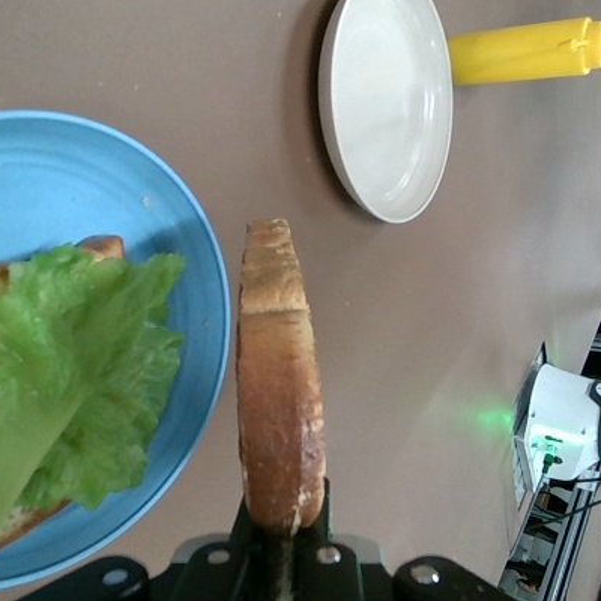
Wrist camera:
**Question:** Can you estimate how wide the bread slice at (277,367) actually is, in centimeters? Return JSON.
**Answer:** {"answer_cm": 1.7}

**Question:** How far off is the blue plate at (6,185) from the green lettuce leaf at (42,427), in centimeters? Return JSON.
**Answer:** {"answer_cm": 10.6}

**Question:** Out of the bread slice at (277,367) and the green lettuce leaf, which is closer in? Return JSON.
**Answer:** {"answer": "bread slice"}

